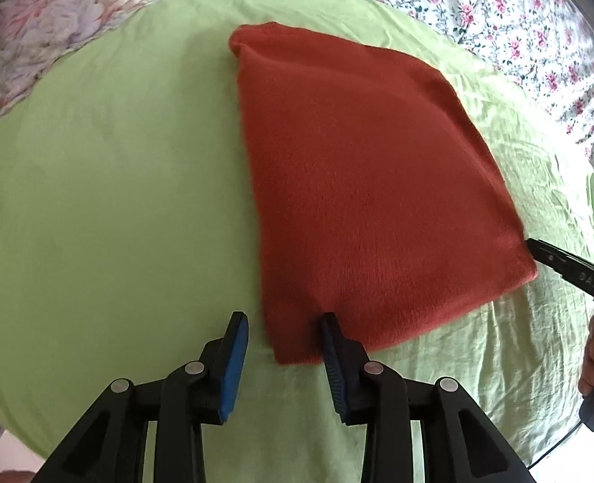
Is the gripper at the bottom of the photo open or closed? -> Open
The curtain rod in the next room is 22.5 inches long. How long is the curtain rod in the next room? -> 22.5 inches
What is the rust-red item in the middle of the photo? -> A piece of soft cloth
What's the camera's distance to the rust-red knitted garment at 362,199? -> 139 mm.
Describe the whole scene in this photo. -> A piece of rust-red cloth lies on a light green fabric surface, with floral fabric at the upper corners. Black gripper jaws reach in from the bottom edge, and another black tool touches the cloth from the right. Part of a hand shows at the right edge.
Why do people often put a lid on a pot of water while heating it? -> A lid keeps heat in, so the water boils sooner.
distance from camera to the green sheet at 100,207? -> 136 mm.
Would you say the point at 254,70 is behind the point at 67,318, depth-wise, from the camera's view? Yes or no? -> Yes.
